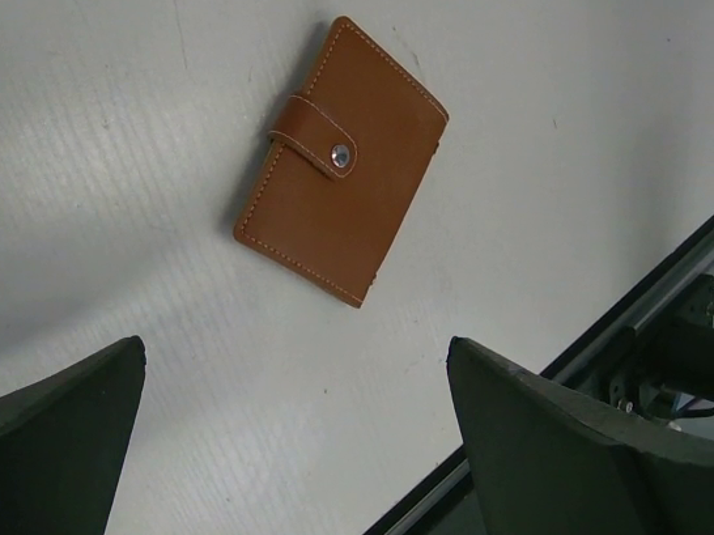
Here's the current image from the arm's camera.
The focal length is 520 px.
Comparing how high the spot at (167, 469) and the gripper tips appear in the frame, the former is lower.
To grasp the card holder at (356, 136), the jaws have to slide right.
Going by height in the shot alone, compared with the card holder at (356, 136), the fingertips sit lower.
